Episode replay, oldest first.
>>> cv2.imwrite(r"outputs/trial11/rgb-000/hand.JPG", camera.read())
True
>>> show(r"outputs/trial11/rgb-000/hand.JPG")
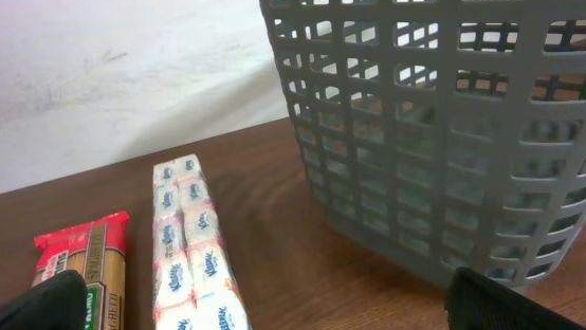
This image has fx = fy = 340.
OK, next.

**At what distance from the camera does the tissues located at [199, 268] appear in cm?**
Estimated at 24.7 cm.

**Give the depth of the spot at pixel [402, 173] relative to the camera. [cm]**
25.0 cm or so.

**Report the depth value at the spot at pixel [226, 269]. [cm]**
The depth is 24.4 cm.

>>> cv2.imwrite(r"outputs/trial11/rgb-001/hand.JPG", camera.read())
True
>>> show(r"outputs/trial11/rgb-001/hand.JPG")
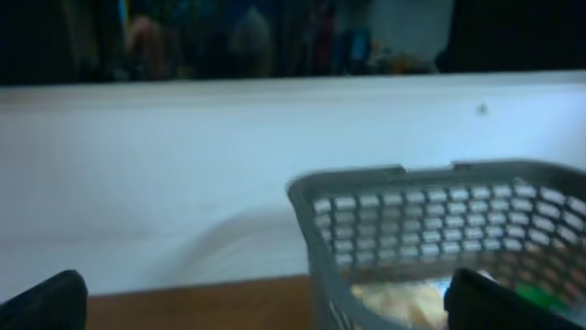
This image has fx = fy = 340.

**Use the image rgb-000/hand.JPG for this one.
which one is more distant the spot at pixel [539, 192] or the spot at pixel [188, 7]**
The spot at pixel [188, 7] is the more distant one.

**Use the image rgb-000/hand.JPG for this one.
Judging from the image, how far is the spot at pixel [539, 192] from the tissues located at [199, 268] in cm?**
~22.0 cm

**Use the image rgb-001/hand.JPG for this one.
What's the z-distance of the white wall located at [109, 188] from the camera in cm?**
Close to 58.5 cm.

